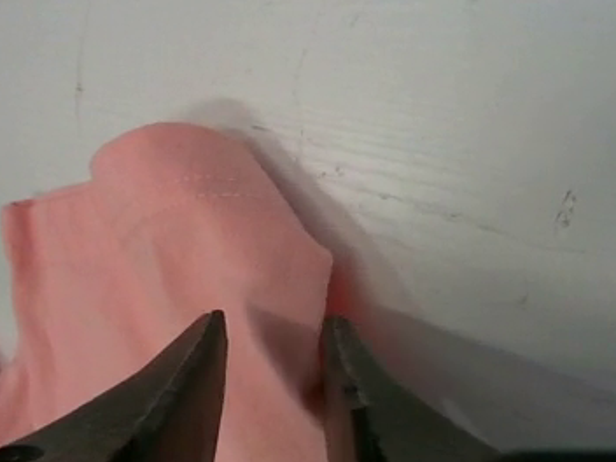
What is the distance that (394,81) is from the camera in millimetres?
158

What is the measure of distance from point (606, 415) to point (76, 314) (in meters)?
0.186

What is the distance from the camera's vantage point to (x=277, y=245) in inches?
6.33

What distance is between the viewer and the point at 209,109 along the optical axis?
20.4 cm

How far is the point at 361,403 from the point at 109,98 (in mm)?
183

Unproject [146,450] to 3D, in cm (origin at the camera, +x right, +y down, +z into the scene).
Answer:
(-1.8, 2.5, 7.6)

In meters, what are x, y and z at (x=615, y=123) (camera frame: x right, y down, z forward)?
(0.055, -0.019, 0.124)

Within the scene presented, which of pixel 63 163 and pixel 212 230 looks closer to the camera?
pixel 212 230

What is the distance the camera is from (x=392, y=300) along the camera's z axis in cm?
15.4

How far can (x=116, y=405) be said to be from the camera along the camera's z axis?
0.301ft

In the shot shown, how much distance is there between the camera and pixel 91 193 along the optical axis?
9.49 inches

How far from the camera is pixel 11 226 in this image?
265mm

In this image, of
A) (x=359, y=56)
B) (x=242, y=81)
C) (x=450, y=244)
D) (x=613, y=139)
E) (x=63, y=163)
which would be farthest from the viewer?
(x=63, y=163)

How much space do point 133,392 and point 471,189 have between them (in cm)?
8.1

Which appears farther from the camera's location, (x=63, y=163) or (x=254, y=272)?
(x=63, y=163)

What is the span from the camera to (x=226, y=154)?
0.176 metres

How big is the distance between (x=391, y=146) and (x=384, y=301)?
0.117ft

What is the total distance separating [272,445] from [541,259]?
0.247ft

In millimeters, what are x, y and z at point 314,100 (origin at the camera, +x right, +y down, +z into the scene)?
(2, -33, 175)

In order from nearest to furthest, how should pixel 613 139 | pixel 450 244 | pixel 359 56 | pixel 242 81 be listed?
1. pixel 613 139
2. pixel 450 244
3. pixel 359 56
4. pixel 242 81

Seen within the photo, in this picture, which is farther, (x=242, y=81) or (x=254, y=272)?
(x=242, y=81)

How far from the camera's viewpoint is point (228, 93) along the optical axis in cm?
19.9
